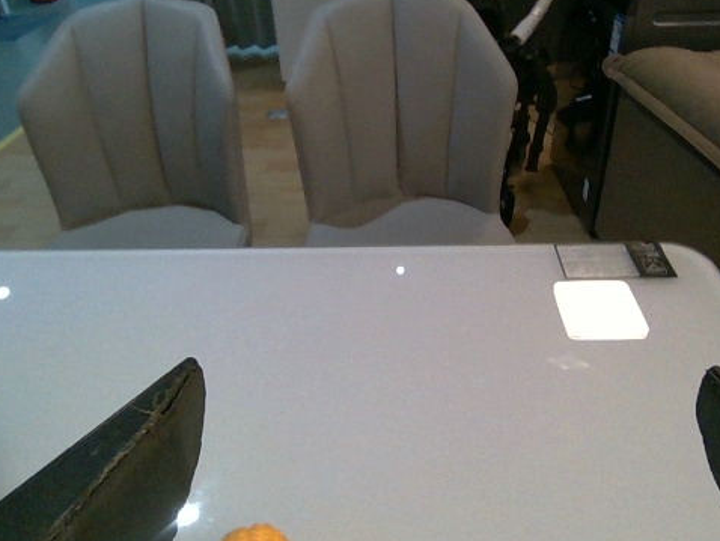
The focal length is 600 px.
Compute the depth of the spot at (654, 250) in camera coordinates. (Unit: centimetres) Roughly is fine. 76 centimetres, roughly.
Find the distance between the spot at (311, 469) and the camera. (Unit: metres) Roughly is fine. The spot at (311, 469) sits about 0.51 metres away.
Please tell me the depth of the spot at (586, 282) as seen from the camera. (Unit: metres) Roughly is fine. Depth: 0.72 metres.
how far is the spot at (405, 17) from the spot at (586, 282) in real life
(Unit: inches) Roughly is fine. About 24 inches apart.
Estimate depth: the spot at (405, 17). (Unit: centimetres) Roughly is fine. Roughly 107 centimetres.
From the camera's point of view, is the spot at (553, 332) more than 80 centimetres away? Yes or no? No
